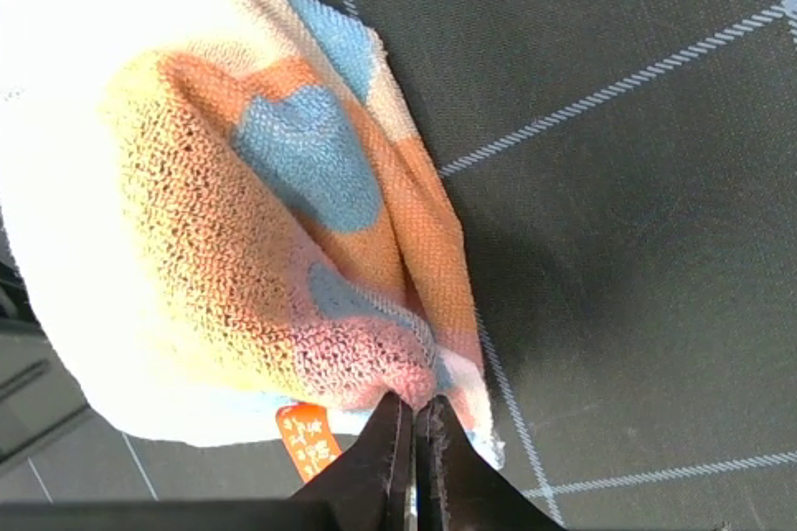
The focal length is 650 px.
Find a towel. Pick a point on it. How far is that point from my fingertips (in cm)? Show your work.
Where the fingertips would meet: at (414, 413), depth: about 14.9 cm
Towel: at (231, 225), depth: about 14.2 cm
Ahead = object depth - fingertip depth = 14.2 - 14.9 = -0.7 cm
Right of the fingertips: about -4.0 cm
Down from the fingertips: about -4.2 cm
Straight-line distance = sqrt(ahead^2 + right^2 + down^2) = sqrt((-0.7)^2 + (-4.0)^2 + (-4.2)^2) = 5.8 cm
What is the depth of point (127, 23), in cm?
16.9
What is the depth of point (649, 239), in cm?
17.4
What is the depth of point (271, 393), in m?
0.147
